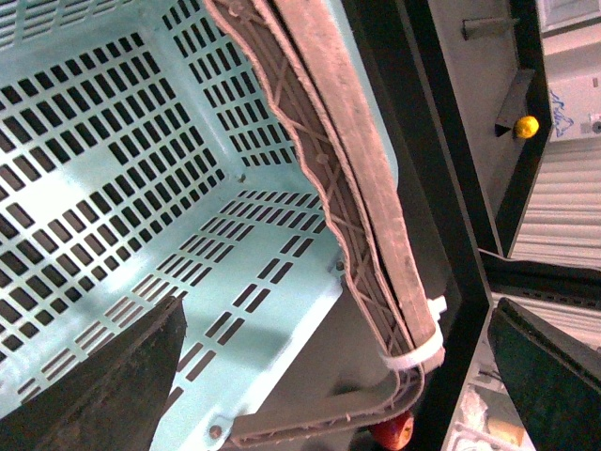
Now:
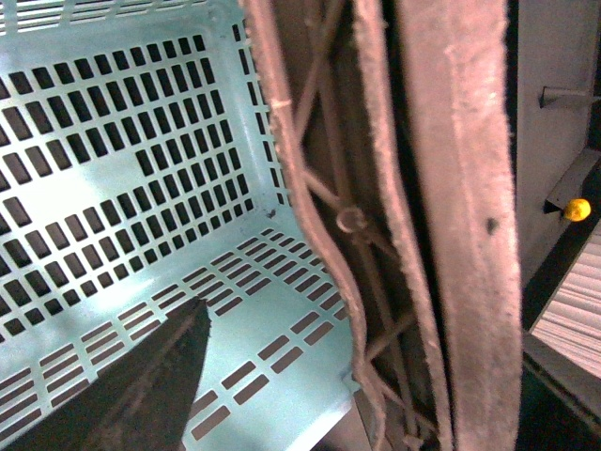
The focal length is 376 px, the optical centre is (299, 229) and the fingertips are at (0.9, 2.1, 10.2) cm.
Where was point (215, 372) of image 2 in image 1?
[225, 300]
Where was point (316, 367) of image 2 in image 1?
[306, 270]
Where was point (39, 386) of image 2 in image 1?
[81, 355]
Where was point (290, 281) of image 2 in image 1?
[271, 220]
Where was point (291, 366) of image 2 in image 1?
[286, 276]
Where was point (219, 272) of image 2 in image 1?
[209, 234]
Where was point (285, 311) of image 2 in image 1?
[271, 242]
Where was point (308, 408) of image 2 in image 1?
[306, 297]
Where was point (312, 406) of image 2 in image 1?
[309, 295]
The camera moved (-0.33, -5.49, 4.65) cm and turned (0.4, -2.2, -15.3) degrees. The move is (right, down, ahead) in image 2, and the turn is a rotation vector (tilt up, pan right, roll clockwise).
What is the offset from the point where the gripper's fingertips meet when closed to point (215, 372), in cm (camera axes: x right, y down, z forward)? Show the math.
In image 1: (225, 300)
Lens distortion: small
Corrected for the turn = (225, 300) rotated by (-0.4, 2.2, 15.3) degrees = (223, 282)
Disparity in y = 282 - 372 = -90 px
Pixels from centre = 282 - 229 = 53 px
Depth = (focal length · move down - pixels from centre · move ahead) / disparity = (376 · (-5.49) - 53 · 4.65) / (-90) = (-2064.24 - 246.45) / (-90) = -2310.69 / (-90) = 25.7 cm
Right of the camera = (x - centre x) · depth / focal length = (215 - 299) · 25.7 / 376 = -5.7 cm
Down from the camera = (y - centre y) · depth / focal length = (372 - 229) · 25.7 / 376 = 9.8 cm
Offset = (right, down, depth) - fingertips = (-5.7, 9.8, 25.7) - (0.9, 2.1, 10.2) = (-6.6, 7.7, 15.5) cm
Between the fingers? no
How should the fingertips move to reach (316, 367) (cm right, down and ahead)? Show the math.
In image 1: (306, 270)
Lens distortion: small
Corrected for the turn = (306, 270) rotated by (-0.4, 2.2, 15.3) degrees = (309, 275)
Disparity in y = 275 - 367 = -92 px
Pixels from centre = 275 - 229 = 46 px
Depth = (focal length · move down - pixels from centre · move ahead) / disparity = (376 · (-5.49) - 46 · 4.65) / (-92) = (-2064.24 - 213.9) / (-92) = -2278.14 / (-92) = 24.8 cm
Right of the camera = (x - centre x) · depth / focal length = (316 - 299) · 24.8 / 376 = 1.1 cm
Down from the camera = (y - centre y) · depth / focal length = (367 - 229) · 24.8 / 376 = 9.1 cm
Offset = (right, down, depth) - fingertips = (1.1, 9.1, 24.8) - (0.9, 2.1, 10.2) = (0.2, 7.0, 14.6) cm
Between the fingers? no
